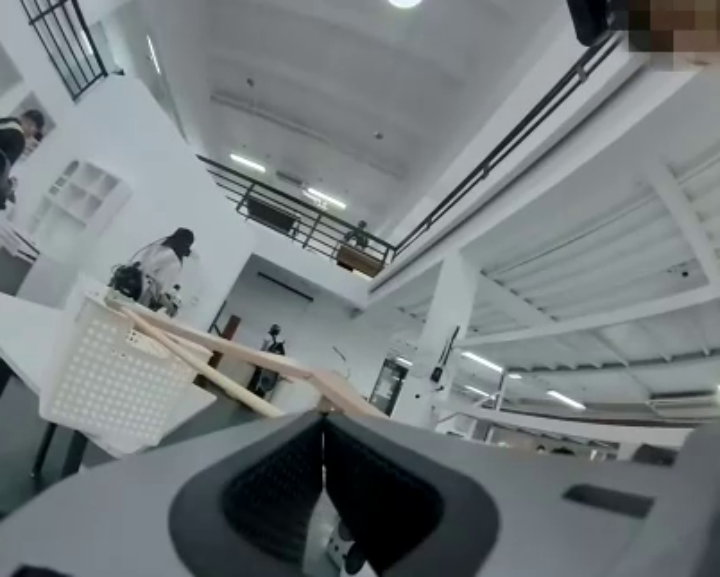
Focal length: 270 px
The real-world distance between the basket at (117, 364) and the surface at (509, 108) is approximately 445.2 centimetres.
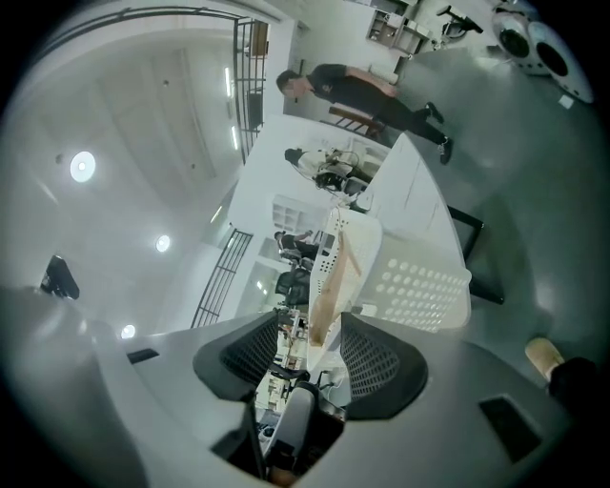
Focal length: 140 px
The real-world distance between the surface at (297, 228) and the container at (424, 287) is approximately 351.5 centimetres.
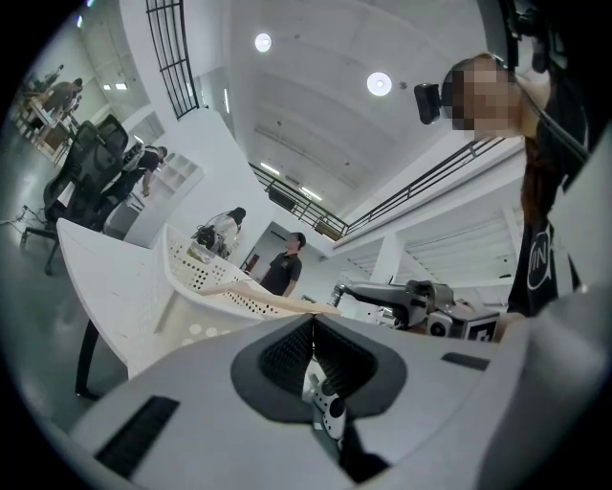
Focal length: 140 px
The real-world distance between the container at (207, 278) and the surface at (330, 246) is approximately 404.7 centimetres.
